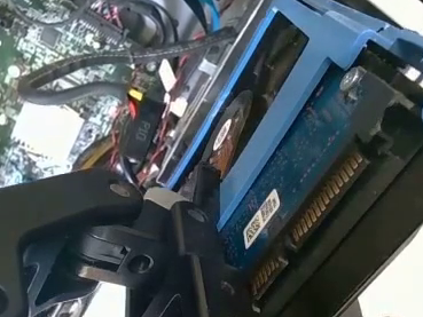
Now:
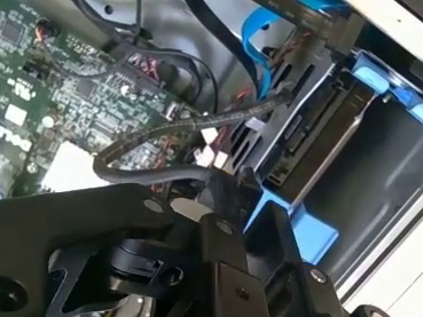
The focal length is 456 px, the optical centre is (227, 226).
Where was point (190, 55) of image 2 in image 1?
[153, 1]
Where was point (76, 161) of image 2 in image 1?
[44, 113]
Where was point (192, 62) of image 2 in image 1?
[155, 9]
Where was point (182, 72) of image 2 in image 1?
[148, 21]
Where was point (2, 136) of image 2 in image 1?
out of view
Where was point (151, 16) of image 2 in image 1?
out of view
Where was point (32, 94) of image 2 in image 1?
out of view
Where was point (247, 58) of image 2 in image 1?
out of view
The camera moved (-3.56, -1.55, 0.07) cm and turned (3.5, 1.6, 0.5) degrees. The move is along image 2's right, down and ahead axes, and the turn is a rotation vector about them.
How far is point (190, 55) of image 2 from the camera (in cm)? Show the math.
In image 1: (153, 1)
Lens distortion: small
Corrected for the turn = (153, 1) rotated by (-3.5, -1.6, -0.5) degrees = (140, 34)
Shift in x = 140 - 190 = -50 px
Pixels from centre = 140 - 227 = -87 px
Depth = (focal length · move right - pixels from centre · move ahead) / shift = (456 · (-3.56) - (-87) · 0.07) / (-50) = (-1623.36 - (-6.09)) / (-50) = -1617.27 / (-50) = 32.3 cm
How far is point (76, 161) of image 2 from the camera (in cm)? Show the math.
In image 1: (44, 113)
Lens distortion: small
Corrected for the turn = (44, 113) rotated by (-3.5, -1.6, -0.5) degrees = (31, 143)
Shift in x = 31 - 76 = -45 px
Pixels from centre = 31 - 227 = -196 px
Depth = (focal length · move right - pixels from centre · move ahead) / shift = (456 · (-3.56) - (-196) · 0.07) / (-45) = (-1623.36 - (-13.72)) / (-45) = -1609.64 / (-45) = 35.8 cm
